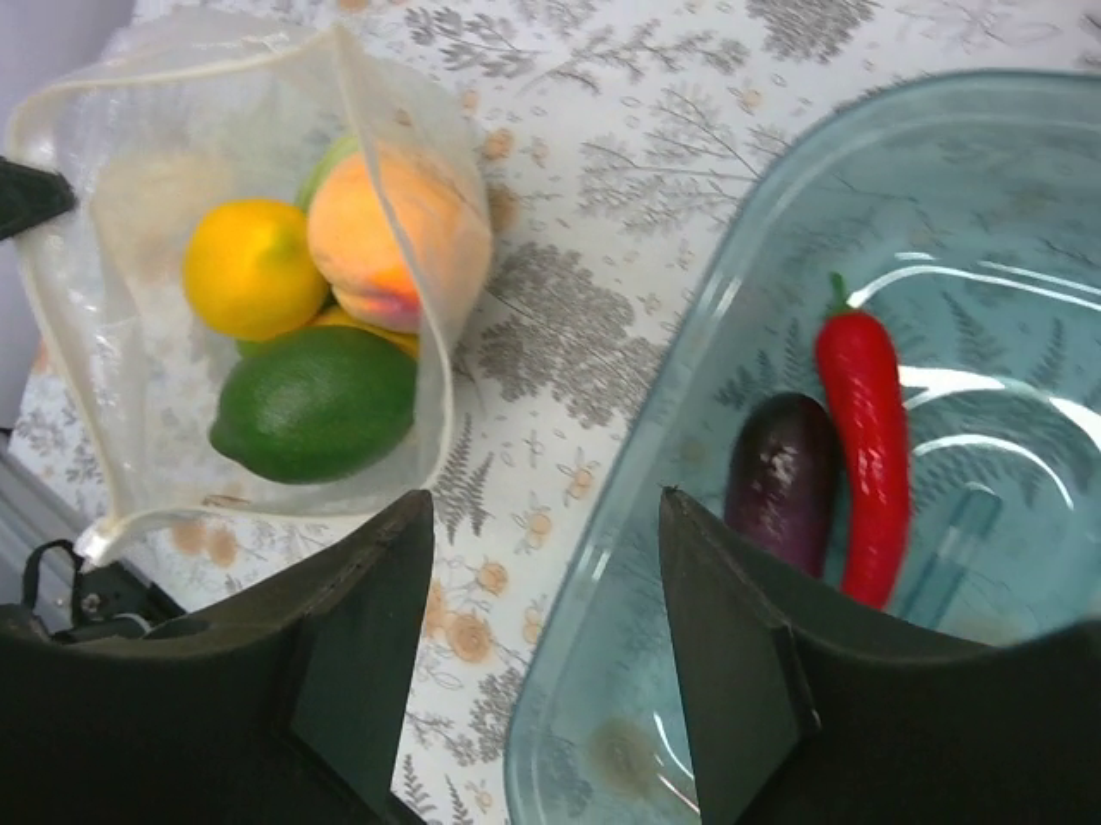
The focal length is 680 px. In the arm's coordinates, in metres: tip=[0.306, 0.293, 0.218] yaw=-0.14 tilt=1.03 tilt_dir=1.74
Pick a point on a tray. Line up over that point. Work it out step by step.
Tray: pixel (723, 396)
Where the gripper would land: (720, 492)
Gap right in the picture ~ -0.007 m
Gap up in the picture ~ 0.047 m
Picture right, in the arm's axes = (cos(yaw), sin(yaw)) = (cos(-0.14), sin(-0.14)) = (0.990, -0.140)
Picture up, in the arm's axes = (-sin(yaw), cos(yaw)) = (0.140, 0.990)
Move = gap right * picture right + gap up * picture up = -0.007 * (0.990, -0.140) + 0.047 * (0.140, 0.990) = (0.000, 0.048) m
Target = tip + move = (0.306, 0.293) + (0.000, 0.048) = (0.306, 0.341) m
Distance to move = sqrt(0.000**2 + 0.048**2) = 0.048 m
Lined up before moving (within 0.02 m)? 0.048 >= 0.02, so no
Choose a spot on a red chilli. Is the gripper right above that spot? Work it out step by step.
Red chilli: pixel (864, 432)
Where the gripper would land: (720, 492)
Gap right in the picture ~ 0.058 m
Gap up in the picture ~ 0.024 m
Picture right, in the arm's axes = (cos(yaw), sin(yaw)) = (cos(-0.14), sin(-0.14)) = (0.990, -0.140)
Picture up, in the arm's axes = (-sin(yaw), cos(yaw)) = (0.140, 0.990)
Move = gap right * picture right + gap up * picture up = 0.058 * (0.990, -0.140) + 0.024 * (0.140, 0.990) = (0.061, 0.016) m
Target = tip + move = (0.306, 0.293) + (0.061, 0.016) = (0.367, 0.309) m
Distance to move = sqrt(0.061**2 + 0.016**2) = 0.063 m
Lined up (within 0.02 m)? 0.063 >= 0.02, so no
